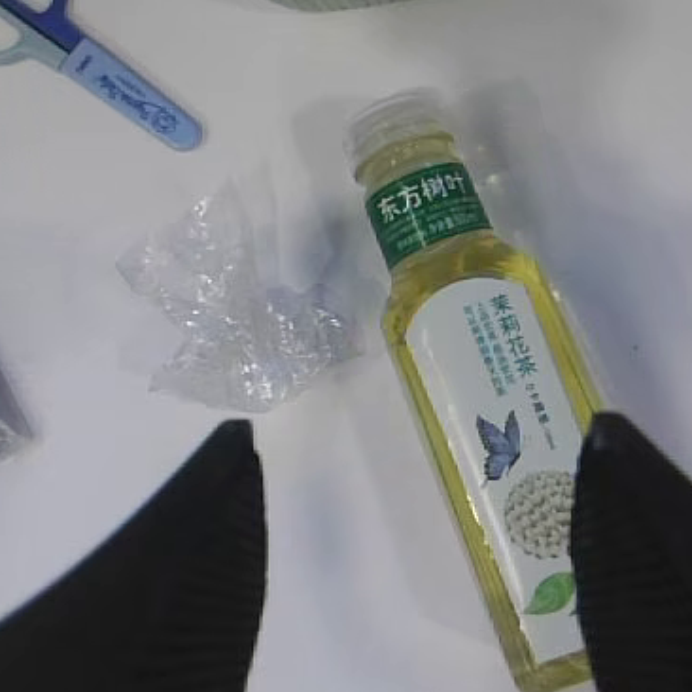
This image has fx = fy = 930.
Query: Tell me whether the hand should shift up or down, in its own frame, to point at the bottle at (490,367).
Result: down
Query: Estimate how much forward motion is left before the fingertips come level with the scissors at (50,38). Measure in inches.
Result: 12.2
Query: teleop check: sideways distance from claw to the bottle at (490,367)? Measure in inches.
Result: right 1.1
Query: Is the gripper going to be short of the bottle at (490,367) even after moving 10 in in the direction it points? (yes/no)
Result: No.
